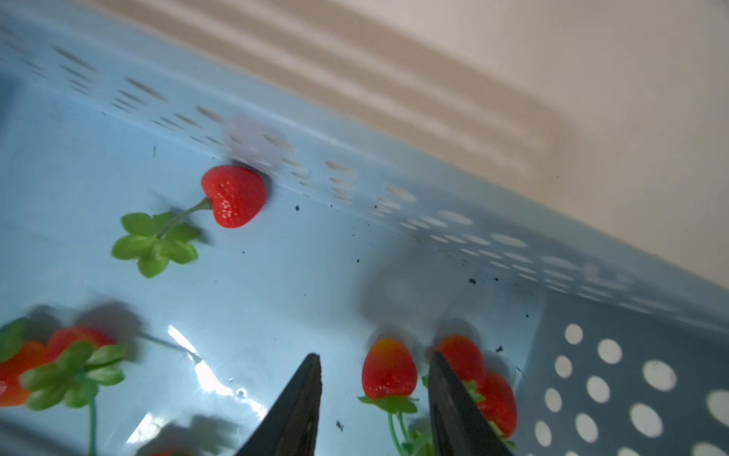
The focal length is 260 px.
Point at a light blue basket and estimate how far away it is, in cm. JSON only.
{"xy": [355, 262], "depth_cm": 12.9}
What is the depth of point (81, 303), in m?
0.116
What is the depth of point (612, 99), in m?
0.155
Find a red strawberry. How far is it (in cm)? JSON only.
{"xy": [234, 187], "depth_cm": 10.6}
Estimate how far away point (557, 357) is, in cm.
12.1
